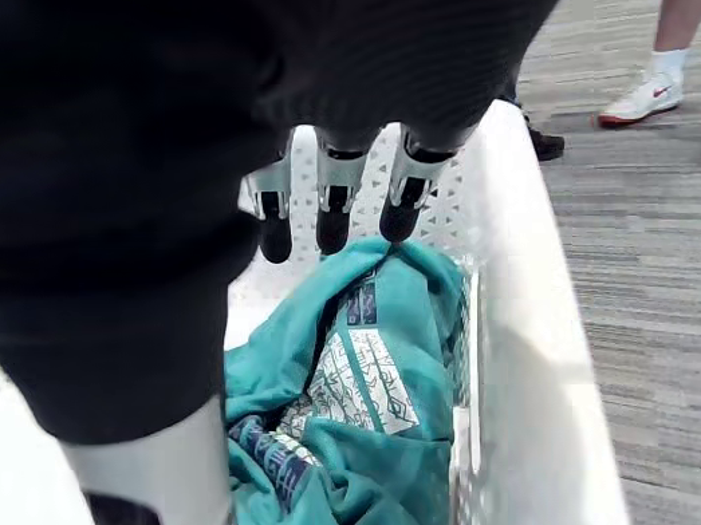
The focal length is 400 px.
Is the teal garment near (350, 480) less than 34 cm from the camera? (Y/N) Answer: Y
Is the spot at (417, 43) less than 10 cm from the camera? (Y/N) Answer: Y
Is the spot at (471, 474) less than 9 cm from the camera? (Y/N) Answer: N
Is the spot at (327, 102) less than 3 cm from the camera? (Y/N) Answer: N
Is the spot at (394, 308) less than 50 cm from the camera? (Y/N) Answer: Y
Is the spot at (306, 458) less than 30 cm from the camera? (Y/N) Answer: Y
